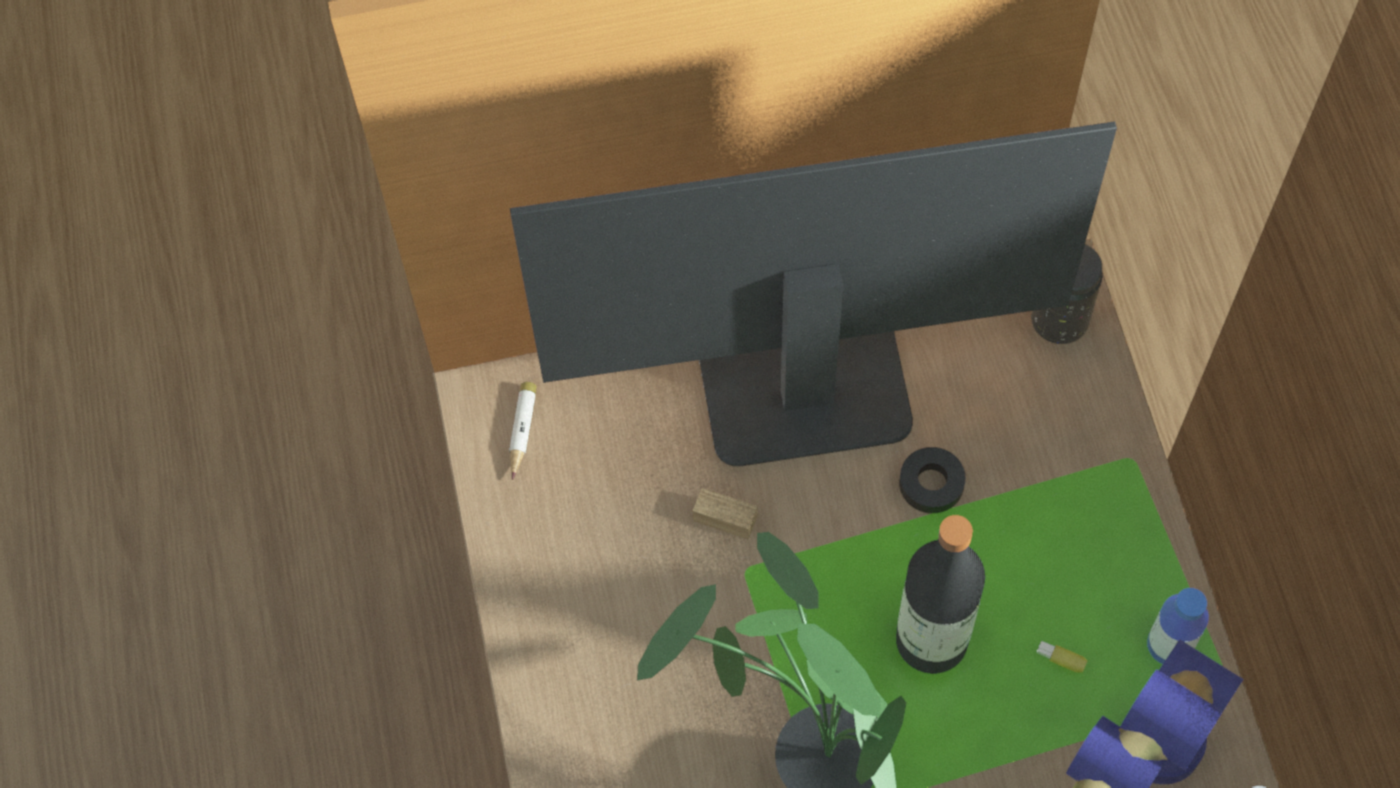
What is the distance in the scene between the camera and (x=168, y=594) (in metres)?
3.327

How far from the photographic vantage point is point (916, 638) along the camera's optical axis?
221.6 centimetres

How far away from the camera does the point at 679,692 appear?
2289 millimetres

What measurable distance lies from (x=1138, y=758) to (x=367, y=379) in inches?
70.42

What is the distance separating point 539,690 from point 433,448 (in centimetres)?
117.8

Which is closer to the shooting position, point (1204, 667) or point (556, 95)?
point (1204, 667)

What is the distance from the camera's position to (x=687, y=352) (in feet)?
7.586

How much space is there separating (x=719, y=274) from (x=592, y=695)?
46.6 centimetres

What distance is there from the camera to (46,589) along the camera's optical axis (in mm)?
3334

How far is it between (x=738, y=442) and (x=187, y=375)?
4.539 ft

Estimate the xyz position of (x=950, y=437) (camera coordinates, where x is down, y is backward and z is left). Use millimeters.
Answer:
(48, -2409, -274)

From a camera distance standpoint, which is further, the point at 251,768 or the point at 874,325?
the point at 251,768

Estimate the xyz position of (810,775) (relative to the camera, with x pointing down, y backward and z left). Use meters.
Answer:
(0.372, -2.150, -0.108)

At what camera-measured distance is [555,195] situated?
7.994 feet

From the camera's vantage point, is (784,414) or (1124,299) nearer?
(784,414)

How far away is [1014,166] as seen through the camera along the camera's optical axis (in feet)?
6.795

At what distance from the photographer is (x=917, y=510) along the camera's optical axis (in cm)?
237.2
